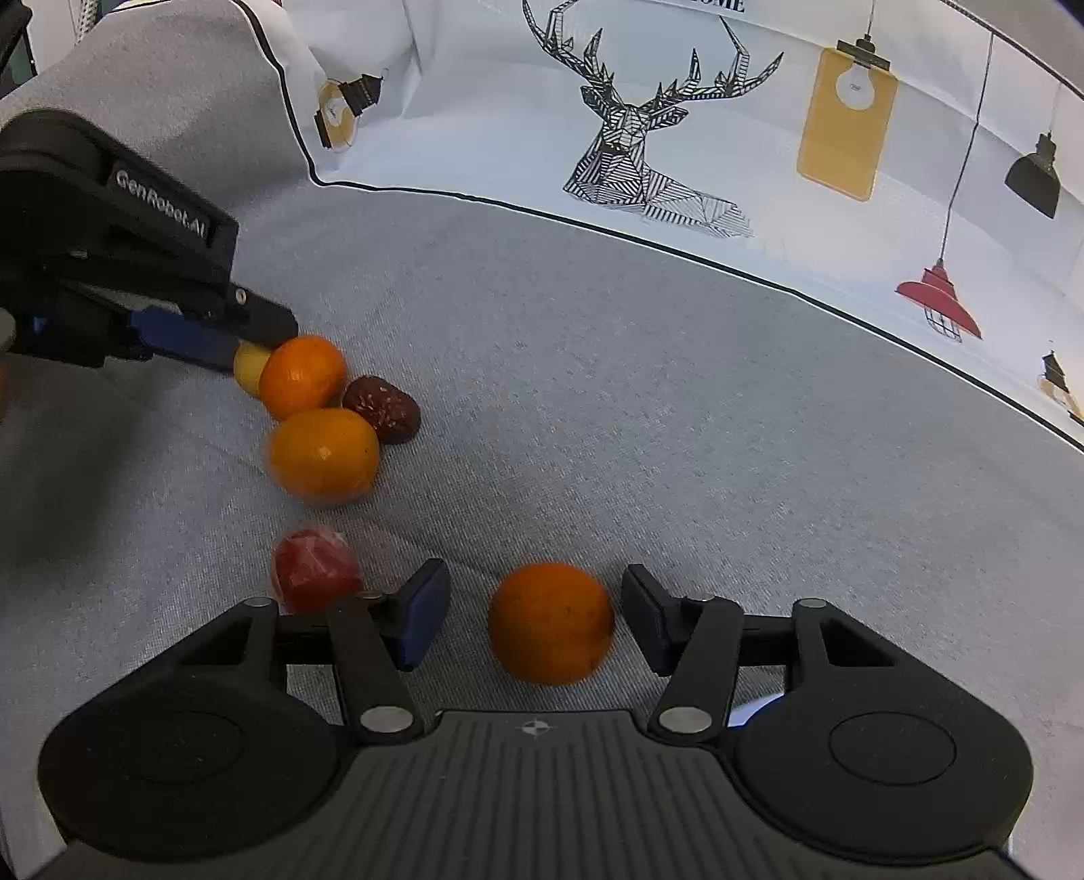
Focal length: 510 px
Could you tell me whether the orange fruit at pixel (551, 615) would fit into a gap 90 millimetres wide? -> yes
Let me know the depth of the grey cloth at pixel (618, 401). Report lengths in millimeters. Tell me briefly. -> About 211 millimetres from the camera.
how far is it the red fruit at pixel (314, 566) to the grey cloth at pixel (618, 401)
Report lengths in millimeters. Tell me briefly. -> Somewhere around 136 millimetres.
